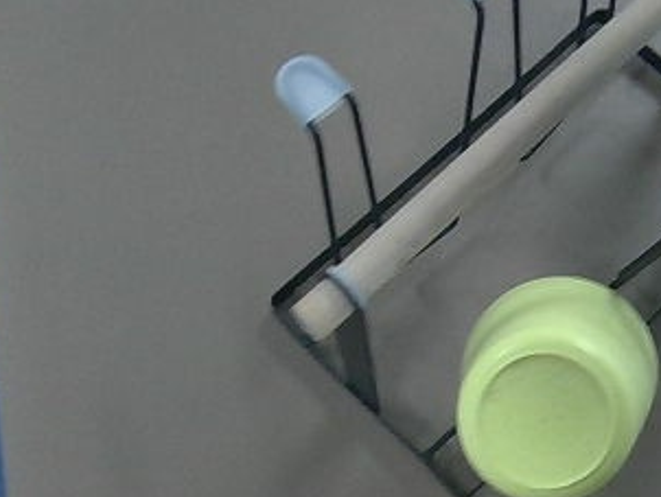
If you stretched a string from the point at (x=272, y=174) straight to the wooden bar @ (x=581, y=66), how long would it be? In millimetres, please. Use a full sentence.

The distance separating the point at (x=272, y=174) and the wooden bar @ (x=581, y=66) is roughly 221 mm.

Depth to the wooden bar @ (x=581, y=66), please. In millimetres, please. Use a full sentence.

Along the camera's viewing axis, the wooden bar @ (x=581, y=66) is 332 mm out.

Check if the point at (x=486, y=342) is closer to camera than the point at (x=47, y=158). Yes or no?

yes

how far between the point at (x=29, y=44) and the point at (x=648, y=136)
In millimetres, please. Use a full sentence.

A straight line from the point at (x=29, y=44) to the point at (x=648, y=136) would be 323 mm long.

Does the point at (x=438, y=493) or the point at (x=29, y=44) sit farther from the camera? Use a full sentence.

Out of the point at (x=438, y=493) and the point at (x=29, y=44), the one further from the camera is the point at (x=29, y=44).

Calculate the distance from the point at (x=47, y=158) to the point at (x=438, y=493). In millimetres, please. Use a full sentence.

A straight line from the point at (x=47, y=158) to the point at (x=438, y=493) would be 257 mm long.

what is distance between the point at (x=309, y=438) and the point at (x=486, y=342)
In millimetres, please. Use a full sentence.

The segment joining the point at (x=309, y=438) and the point at (x=486, y=342) has a length of 161 mm.

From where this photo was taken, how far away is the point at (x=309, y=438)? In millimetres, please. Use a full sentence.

In this image, the depth of the point at (x=309, y=438) is roughly 476 mm.

